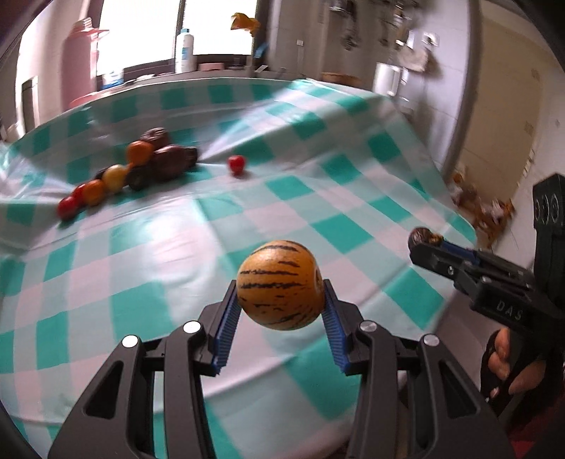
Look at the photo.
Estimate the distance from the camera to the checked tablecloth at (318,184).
13.1 in.
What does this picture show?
A black gripper holds a round orange object with dark stripes over a table with a checked cover, with more round, fruit-like items lying further back.
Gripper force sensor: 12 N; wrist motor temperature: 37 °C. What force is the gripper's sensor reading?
The gripper force sensor reads 12 N.
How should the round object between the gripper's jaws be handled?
Grip it gently but securely from both sides so it doesn't get squashed or roll away.
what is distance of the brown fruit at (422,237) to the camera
5.9 in.
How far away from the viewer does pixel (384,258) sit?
8.6 in.
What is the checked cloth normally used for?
Covering and protecting a table.
